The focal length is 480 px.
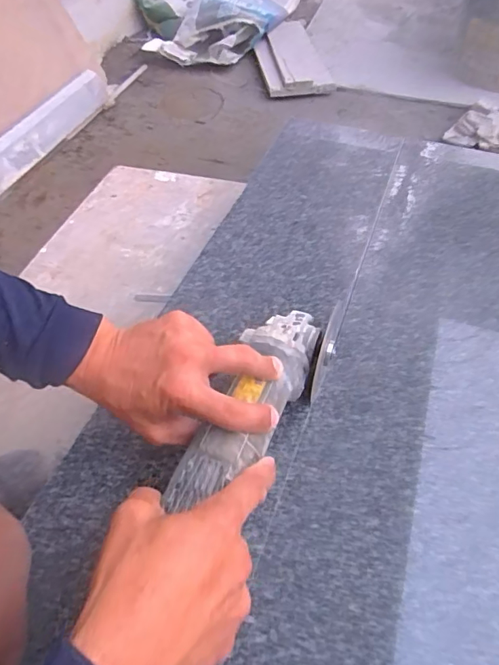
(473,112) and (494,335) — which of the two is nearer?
(494,335)

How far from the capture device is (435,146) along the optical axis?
0.779 meters

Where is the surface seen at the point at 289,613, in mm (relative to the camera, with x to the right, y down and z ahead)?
(33, 221, 415)

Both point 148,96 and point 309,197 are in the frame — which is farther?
point 148,96

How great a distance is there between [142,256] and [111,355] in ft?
1.752

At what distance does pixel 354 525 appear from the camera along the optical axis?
17.60 inches

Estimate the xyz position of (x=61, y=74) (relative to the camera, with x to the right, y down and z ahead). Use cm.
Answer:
(-46.0, -63.4, 111.9)

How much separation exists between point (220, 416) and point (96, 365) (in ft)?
0.371

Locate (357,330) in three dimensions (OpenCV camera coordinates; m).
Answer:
(0.129, -0.004, 0.566)

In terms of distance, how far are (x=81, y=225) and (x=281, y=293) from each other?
556mm

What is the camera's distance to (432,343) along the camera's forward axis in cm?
54.8

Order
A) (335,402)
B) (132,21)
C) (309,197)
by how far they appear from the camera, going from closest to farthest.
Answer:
1. (335,402)
2. (309,197)
3. (132,21)

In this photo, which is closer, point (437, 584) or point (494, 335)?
point (437, 584)

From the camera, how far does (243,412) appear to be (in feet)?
1.238

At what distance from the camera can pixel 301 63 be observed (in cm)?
130.5

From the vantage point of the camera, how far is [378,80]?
1.247 meters

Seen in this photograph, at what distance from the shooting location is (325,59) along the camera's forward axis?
1340 millimetres

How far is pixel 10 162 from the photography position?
102.7 centimetres

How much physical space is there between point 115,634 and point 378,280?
0.467 meters

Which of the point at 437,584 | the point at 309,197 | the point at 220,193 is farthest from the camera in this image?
the point at 220,193

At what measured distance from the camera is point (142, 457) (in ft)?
1.617

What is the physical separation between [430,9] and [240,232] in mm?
1363

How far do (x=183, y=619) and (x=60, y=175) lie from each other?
3.325 ft
